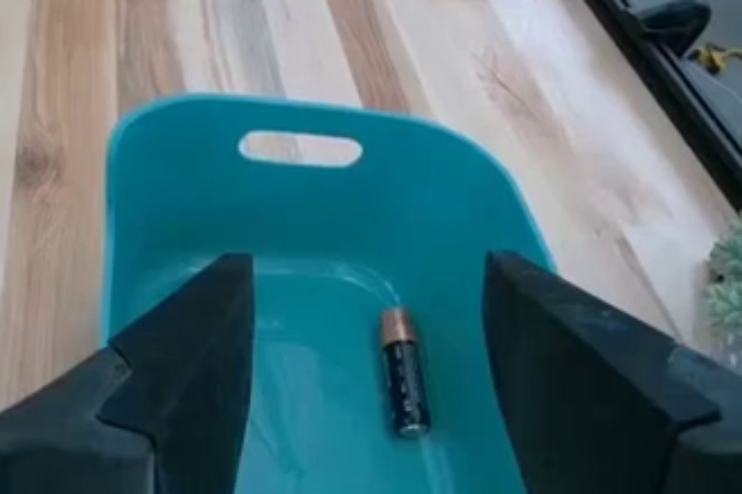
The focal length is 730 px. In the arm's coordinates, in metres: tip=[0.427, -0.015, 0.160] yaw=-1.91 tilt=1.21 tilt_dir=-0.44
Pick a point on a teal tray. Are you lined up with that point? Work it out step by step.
Teal tray: at (368, 235)
Where the gripper would land if lowered vertically: below the image
Gap right in the image ≈ 0.055 m
Gap up in the image ≈ 0.136 m
Image right, in the arm's axes = (cos(yaw), sin(yaw)) = (cos(-1.91), sin(-1.91)) = (-0.333, -0.943)
Image up, in the arm's axes = (-sin(yaw), cos(yaw)) = (0.943, -0.333)
Move = gap right × image right + gap up × image up = 0.055 × (-0.333, -0.943) + 0.136 × (0.943, -0.333) = (0.110, -0.097) m
New position = tip + move = (0.427, -0.015) + (0.110, -0.097) = (0.537, -0.112) m
Length of the move = √(0.110² + (-0.097)²) = 0.147 m
Lined up (within 0.02 m)? 0.147 ≥ 0.02, so no
